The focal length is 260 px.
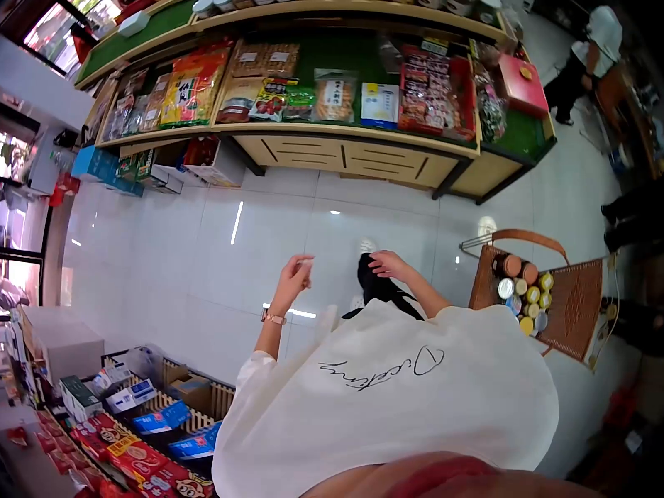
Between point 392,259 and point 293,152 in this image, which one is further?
point 293,152

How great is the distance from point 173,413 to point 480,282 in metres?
1.656

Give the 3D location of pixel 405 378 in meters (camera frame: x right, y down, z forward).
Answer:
(0.089, 0.152, 0.264)

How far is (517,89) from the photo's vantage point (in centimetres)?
87.3

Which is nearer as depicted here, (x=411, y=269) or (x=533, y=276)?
(x=411, y=269)

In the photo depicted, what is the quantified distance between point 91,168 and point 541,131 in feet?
9.395

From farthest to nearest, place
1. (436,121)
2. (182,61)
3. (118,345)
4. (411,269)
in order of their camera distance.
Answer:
(118,345) > (182,61) > (436,121) > (411,269)

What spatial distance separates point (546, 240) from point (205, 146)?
1936mm

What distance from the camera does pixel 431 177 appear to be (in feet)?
4.092

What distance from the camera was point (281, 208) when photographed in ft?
5.078

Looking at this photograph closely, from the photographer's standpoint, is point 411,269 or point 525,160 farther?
point 525,160

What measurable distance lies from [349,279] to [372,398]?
1.226 m

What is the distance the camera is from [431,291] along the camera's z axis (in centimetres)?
53.6

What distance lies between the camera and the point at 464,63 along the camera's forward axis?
2.559 feet

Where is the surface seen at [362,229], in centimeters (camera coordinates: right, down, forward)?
(17.8, -11.2, 149.4)

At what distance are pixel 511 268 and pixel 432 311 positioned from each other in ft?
2.338

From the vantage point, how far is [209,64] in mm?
962

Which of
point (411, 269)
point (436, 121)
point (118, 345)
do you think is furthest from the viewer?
point (118, 345)

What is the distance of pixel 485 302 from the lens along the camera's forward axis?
1.015 m

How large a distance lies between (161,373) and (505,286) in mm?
2156

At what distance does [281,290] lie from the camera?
0.531 metres

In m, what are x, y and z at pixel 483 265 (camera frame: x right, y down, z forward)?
(0.701, 0.072, 1.025)

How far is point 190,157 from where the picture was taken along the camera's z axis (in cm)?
130.7
